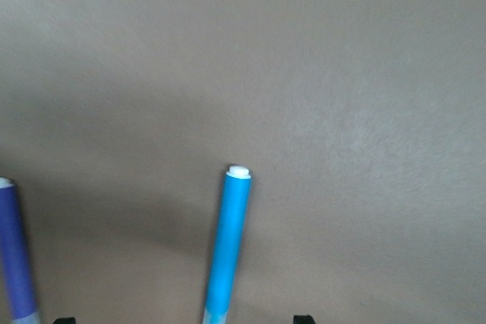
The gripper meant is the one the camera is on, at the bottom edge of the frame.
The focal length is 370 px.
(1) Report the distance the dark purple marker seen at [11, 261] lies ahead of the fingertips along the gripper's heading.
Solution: Approximately 7.9 centimeters
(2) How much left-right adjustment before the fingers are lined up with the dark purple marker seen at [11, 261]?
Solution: Left by 11.9 centimeters
